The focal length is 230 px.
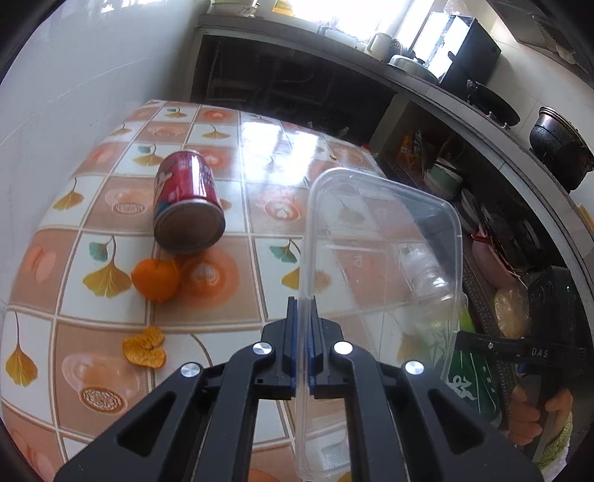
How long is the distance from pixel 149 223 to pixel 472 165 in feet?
4.699

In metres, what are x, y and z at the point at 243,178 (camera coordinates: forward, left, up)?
(0.297, 0.074, 0.097)

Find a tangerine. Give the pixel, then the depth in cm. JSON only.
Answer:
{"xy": [155, 278], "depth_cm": 14.6}

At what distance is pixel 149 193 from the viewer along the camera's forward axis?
0.743ft

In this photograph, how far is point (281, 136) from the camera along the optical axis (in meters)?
0.425

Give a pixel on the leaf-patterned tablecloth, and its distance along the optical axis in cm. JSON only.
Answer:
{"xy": [208, 307], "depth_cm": 17.5}

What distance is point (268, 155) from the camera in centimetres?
36.0

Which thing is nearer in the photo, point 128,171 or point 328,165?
point 128,171

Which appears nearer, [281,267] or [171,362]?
[171,362]

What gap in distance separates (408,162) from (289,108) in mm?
798

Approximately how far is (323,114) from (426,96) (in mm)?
761

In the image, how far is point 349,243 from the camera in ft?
0.462

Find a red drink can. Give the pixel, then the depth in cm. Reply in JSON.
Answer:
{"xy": [187, 202], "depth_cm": 15.1}

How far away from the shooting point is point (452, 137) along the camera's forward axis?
35.68 inches

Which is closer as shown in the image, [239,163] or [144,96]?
[239,163]

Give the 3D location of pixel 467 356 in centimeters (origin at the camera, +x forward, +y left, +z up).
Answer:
(14.5, -15.2, -9.6)

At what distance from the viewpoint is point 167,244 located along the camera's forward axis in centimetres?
16.8

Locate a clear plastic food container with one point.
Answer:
(382, 252)

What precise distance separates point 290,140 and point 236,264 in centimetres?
31.9

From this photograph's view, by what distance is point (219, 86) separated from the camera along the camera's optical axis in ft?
3.711

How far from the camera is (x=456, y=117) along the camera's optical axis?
534mm
